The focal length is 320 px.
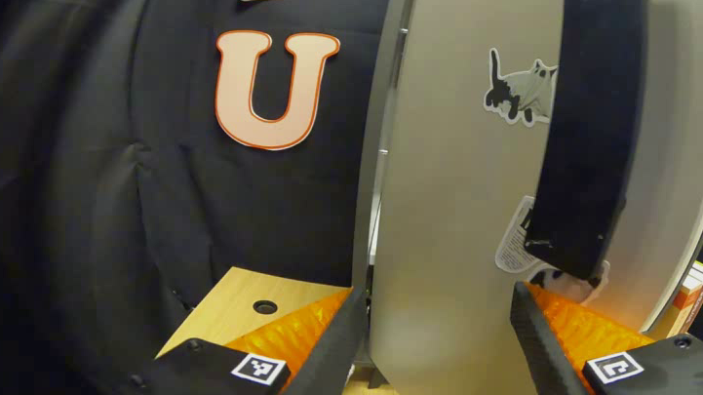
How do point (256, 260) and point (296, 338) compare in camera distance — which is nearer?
point (296, 338)

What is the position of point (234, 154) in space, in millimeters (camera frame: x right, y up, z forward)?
(-312, 112, 774)

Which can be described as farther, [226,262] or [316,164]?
[226,262]

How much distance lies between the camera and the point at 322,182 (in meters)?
0.777

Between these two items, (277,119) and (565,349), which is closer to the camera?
(565,349)

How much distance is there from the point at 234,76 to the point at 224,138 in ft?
0.579

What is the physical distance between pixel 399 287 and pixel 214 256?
765 millimetres

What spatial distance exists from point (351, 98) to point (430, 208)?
1.746ft

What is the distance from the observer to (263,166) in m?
0.778

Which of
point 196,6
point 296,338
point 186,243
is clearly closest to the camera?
point 296,338

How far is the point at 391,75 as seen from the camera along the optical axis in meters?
0.263

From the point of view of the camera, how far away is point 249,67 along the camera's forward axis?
27.22 inches

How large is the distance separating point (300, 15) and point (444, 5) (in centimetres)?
58.4

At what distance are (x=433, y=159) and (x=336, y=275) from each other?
711 mm

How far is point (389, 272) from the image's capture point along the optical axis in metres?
0.312

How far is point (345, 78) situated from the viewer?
26.89 inches

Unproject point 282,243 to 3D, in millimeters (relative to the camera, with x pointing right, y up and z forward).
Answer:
(-197, -146, 851)

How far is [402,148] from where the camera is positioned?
268 millimetres

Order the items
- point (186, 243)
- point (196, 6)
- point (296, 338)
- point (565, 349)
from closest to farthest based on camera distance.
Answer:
1. point (565, 349)
2. point (296, 338)
3. point (196, 6)
4. point (186, 243)

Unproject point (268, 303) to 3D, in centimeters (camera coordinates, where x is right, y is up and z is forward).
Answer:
(-21.6, -29.5, 71.2)

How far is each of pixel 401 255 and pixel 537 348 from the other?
198 mm

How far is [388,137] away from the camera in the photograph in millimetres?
284

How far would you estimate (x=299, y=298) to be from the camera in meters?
0.766
